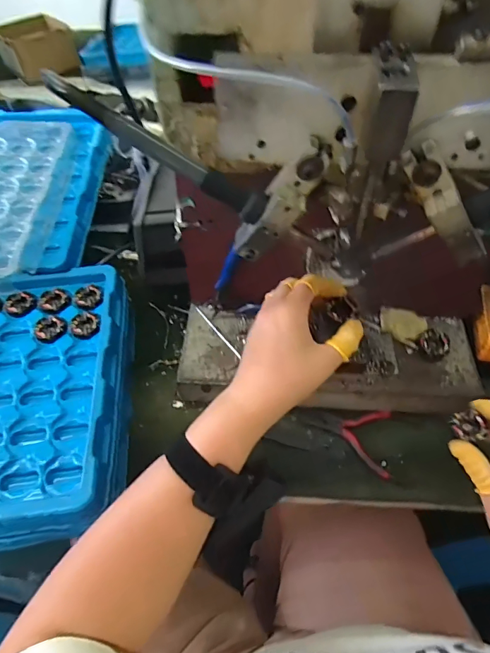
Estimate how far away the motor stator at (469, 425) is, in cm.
36.4
